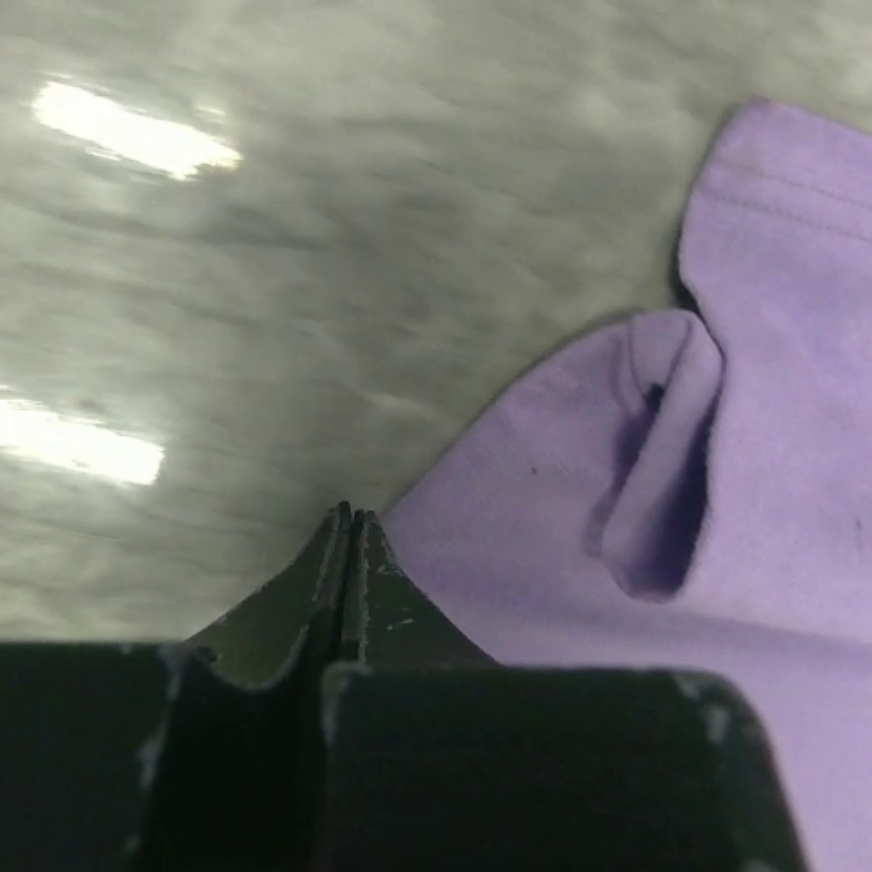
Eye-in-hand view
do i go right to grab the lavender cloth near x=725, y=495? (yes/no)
yes
